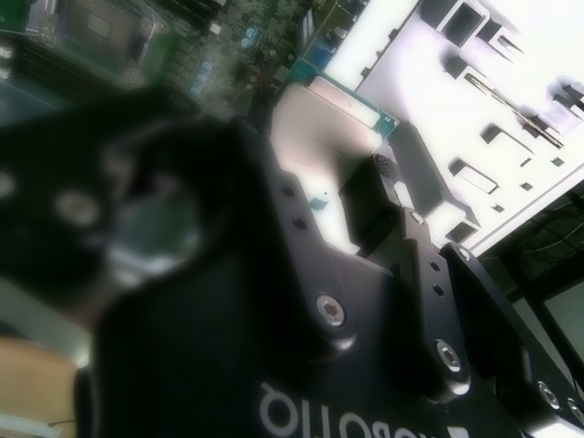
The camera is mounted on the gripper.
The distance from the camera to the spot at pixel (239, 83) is 337 mm.
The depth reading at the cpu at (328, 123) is 146 mm.
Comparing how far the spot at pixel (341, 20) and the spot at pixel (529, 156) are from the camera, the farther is the spot at pixel (529, 156).
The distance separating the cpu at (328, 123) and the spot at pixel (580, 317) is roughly 1602 mm.
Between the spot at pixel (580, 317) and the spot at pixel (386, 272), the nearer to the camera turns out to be the spot at pixel (386, 272).
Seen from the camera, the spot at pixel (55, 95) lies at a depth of 343 mm.
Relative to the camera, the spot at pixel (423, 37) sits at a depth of 316 mm.
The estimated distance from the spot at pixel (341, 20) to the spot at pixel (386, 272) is 163 mm.
